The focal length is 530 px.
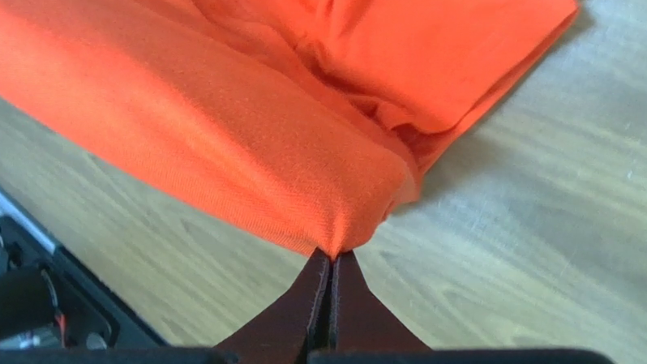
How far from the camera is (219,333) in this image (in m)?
0.42

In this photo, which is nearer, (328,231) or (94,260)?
(328,231)

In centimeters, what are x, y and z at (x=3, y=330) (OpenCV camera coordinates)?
(-28.5, 13.3, 48.3)

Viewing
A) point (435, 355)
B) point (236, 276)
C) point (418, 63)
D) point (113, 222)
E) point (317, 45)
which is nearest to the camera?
point (435, 355)

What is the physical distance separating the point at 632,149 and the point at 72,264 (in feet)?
1.59

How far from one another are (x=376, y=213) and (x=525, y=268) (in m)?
0.17

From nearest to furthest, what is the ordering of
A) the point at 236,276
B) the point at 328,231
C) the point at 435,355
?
the point at 435,355
the point at 328,231
the point at 236,276

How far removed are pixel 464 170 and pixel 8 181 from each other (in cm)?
48.7

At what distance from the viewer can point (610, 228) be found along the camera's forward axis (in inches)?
9.87

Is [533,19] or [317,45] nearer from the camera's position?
[533,19]

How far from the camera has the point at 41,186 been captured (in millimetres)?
529

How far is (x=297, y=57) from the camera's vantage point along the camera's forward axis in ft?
0.97

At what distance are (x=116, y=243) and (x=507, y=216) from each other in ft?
1.13

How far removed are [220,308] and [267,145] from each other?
0.964ft

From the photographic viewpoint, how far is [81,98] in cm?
16.7

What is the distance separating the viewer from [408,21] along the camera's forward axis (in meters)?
0.28

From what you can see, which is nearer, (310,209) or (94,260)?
(310,209)

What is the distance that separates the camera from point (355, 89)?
0.958ft

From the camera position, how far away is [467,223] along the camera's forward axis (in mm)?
292

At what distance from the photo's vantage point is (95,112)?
16.7 cm

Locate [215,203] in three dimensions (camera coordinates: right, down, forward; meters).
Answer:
(-0.032, 0.006, 0.159)

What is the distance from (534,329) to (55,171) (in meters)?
0.44

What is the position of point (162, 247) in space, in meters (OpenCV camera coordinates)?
(-0.132, 0.054, 0.442)
